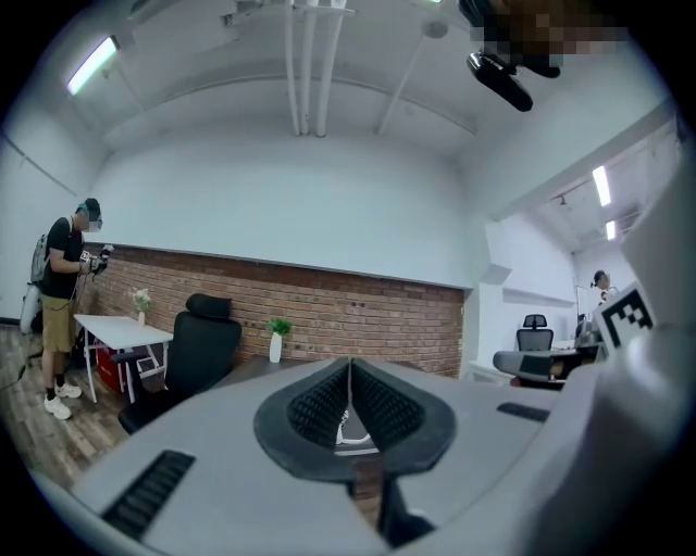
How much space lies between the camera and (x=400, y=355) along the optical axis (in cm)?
124.7

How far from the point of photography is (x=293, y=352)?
1106 millimetres

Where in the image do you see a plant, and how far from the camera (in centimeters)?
[275, 343], 98.6 centimeters

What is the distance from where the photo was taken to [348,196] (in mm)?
1285

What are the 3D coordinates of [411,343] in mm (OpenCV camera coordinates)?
(550, 560, 1283)

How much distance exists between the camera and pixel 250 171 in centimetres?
117.6

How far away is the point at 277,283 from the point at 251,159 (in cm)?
120.8

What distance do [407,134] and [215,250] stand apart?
2390 millimetres

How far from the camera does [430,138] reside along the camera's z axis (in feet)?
5.179

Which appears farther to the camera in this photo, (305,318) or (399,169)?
(399,169)

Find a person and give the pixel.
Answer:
(64, 304)

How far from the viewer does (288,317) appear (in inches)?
45.33

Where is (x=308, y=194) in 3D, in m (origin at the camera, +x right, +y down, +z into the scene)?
(-0.308, -0.669, 1.221)

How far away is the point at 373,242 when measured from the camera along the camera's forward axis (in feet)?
4.061

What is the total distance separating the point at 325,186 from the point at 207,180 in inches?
43.41

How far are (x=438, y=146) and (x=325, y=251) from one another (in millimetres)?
2127

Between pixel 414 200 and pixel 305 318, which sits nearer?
pixel 305 318

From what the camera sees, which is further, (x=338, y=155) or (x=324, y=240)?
(x=338, y=155)

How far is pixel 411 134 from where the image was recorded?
1.567m
